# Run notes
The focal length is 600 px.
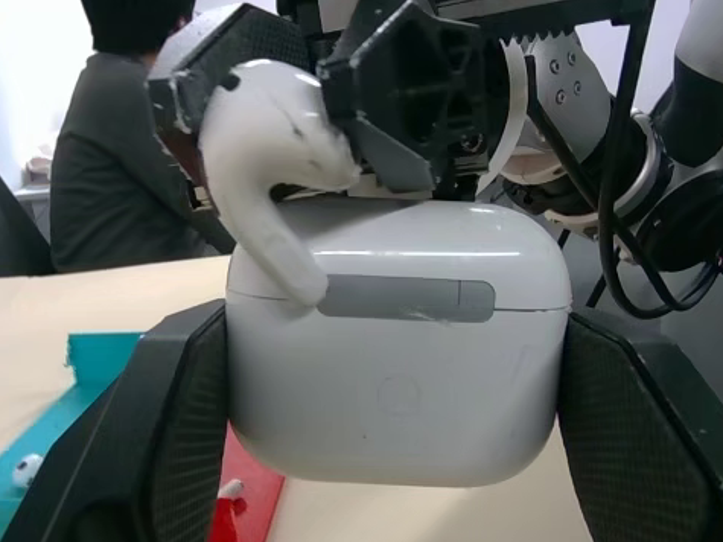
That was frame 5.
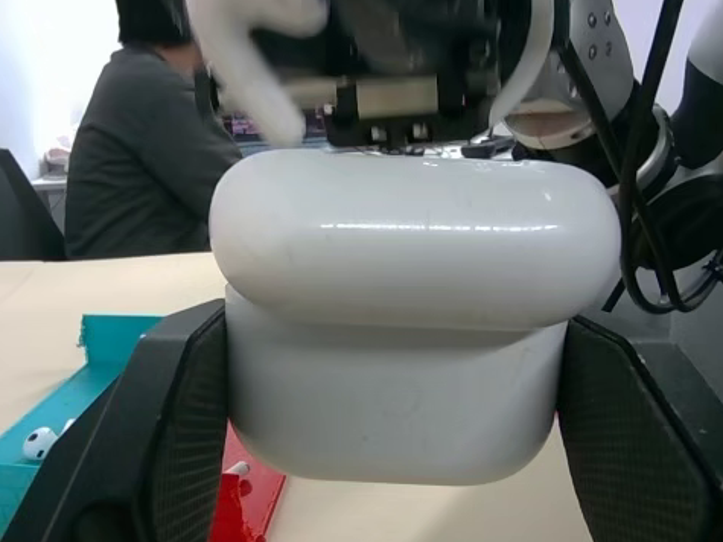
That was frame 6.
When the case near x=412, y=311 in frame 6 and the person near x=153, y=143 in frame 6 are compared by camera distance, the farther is the person.
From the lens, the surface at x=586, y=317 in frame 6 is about 0.086 m away.
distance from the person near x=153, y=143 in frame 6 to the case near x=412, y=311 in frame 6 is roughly 0.930 m
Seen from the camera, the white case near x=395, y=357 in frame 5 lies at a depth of 0.084 m.
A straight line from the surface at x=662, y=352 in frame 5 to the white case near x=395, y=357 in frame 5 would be 0.034 m long.
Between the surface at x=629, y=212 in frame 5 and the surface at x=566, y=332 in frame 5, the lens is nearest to the surface at x=566, y=332 in frame 5.
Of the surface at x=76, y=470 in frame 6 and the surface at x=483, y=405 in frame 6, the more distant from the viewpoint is the surface at x=483, y=405 in frame 6.
